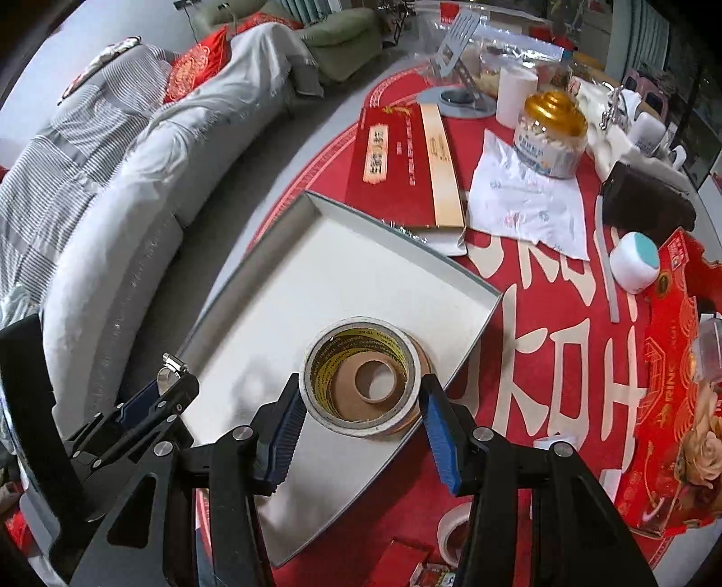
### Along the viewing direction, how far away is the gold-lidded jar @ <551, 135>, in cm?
22.5 centimeters

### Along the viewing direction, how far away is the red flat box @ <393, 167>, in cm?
28.9 centimeters

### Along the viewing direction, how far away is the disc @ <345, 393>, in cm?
19.2 centimeters

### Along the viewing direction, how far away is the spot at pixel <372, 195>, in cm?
27.6 centimeters

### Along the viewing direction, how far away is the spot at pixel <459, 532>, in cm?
15.9 centimeters

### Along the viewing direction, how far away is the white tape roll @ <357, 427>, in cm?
10.4 centimeters

